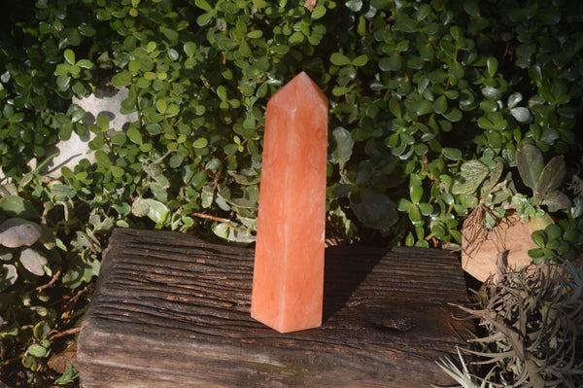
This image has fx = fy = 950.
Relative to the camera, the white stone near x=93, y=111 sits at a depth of 0.851 meters.
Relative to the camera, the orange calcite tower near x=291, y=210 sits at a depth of 0.653 meters.
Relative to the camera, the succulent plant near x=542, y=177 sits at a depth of 0.761 meters.
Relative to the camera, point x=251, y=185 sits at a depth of 0.824 meters.
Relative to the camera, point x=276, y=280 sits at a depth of 0.668 meters.
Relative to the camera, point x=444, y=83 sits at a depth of 0.781 meters.
